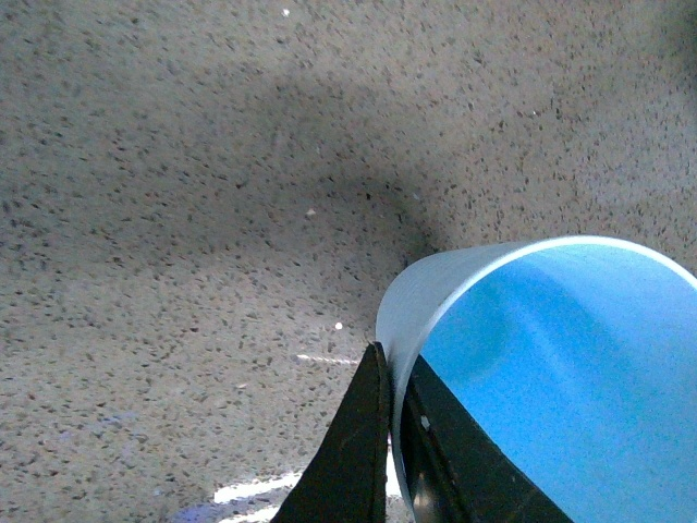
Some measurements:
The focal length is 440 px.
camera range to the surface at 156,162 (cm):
16.3
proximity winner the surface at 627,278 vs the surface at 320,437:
surface at 627,278
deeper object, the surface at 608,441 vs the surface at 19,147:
surface at 19,147
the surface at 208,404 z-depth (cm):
16.8
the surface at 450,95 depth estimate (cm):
19.8
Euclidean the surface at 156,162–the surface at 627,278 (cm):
15.7
